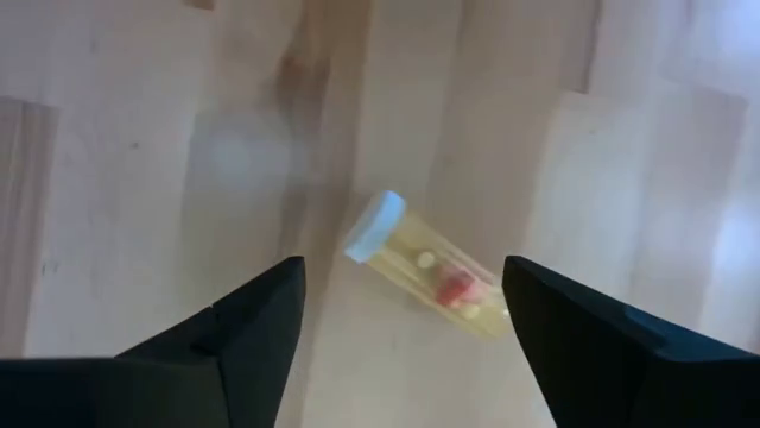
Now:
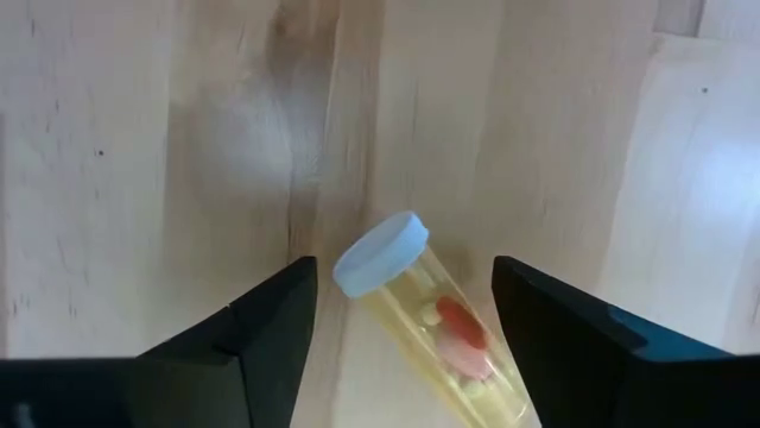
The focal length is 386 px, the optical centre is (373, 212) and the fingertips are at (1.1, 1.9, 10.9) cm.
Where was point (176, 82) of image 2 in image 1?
[205, 95]
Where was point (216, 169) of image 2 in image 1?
[229, 168]
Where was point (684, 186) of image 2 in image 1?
[582, 198]
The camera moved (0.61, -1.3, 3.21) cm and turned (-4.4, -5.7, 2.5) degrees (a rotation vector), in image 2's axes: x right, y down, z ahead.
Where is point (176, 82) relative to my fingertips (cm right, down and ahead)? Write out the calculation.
In image 1: (205, 95)
Lens distortion: small
Corrected for the turn = (205, 95) rotated by (4.4, 5.7, -2.5) degrees = (240, 74)
Disparity in x = 240 - 176 = 64 px
Pixels from centre = 240 - 373 = -133 px
Depth = (focal length * move right - pixels from centre * move ahead) / disparity = (386 * 0.61 - (-133) * 3.21) / 64 = (235.46 - (-426.93)) / 64 = 662.39 / 64 = 10.3 cm
Right of the camera = (x - centre x) * depth / focal length = (176 - 373) * 10.3 / 386 = -5.3 cm
Down from the camera = (y - centre y) * depth / focal length = (82 - 212) * 10.3 / 386 = -3.5 cm
From the fingertips = (right, down, depth) - fingertips = (-5.3, -3.5, 10.3) - (1.1, 1.9, 10.9) = (-6.4, -5.4, -0.6) cm
Would the fingertips close on that exact spot? no
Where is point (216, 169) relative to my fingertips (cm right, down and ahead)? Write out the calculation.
In image 1: (229, 168)
Lens distortion: small
Corrected for the turn = (229, 168) rotated by (4.4, 5.7, -2.5) degrees = (268, 145)
Disparity in x = 268 - 216 = 52 px
Pixels from centre = 268 - 373 = -105 px
Depth = (focal length * move right - pixels from centre * move ahead) / disparity = (386 * 0.61 - (-105) * 3.21) / 52 = (235.46 - (-337.05)) / 52 = 572.51 / 52 = 11.0 cm
Right of the camera = (x - centre x) * depth / focal length = (216 - 373) * 11.0 / 386 = -4.5 cm
Down from the camera = (y - centre y) * depth / focal length = (169 - 212) * 11.0 / 386 = -1.2 cm
From the fingertips = (right, down, depth) - fingertips = (-4.5, -1.2, 11.0) - (1.1, 1.9, 10.9) = (-5.6, -3.1, 0.1) cm
Would the fingertips close on that exact spot? no
